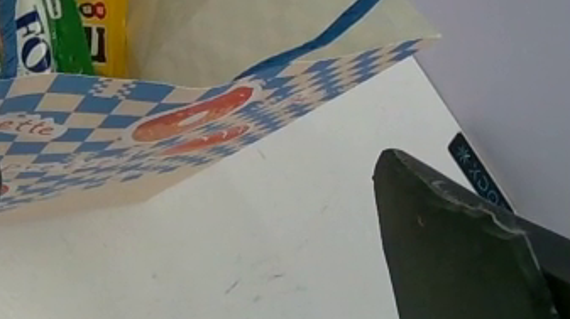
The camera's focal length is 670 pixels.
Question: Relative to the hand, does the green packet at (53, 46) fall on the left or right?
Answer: Left

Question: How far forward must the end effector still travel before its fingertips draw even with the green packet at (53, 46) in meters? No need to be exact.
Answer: Roughly 0.20 m

